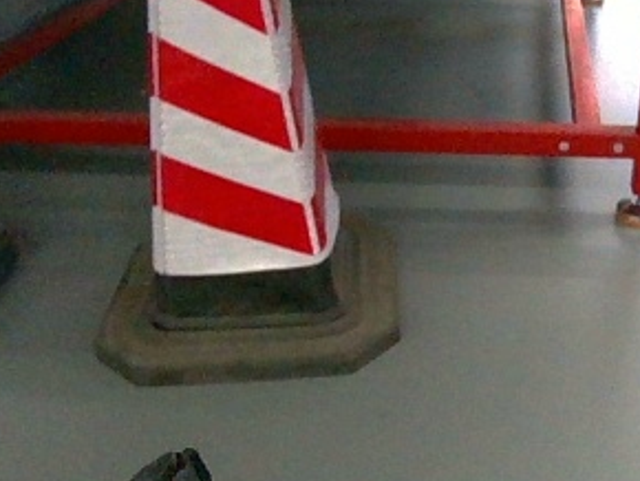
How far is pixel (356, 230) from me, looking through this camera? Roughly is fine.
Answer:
1276 mm
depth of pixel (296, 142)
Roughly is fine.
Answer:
1036 mm
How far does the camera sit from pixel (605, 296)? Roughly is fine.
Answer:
1154 mm
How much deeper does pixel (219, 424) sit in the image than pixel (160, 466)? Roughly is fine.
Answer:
907 mm
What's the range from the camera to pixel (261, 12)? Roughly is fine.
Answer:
986 mm
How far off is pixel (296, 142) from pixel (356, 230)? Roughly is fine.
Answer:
271 mm
